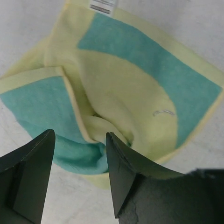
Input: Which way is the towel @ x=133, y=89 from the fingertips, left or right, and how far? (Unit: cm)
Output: 6.8 cm right.
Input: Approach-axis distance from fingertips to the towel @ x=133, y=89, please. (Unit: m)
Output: 0.102 m.
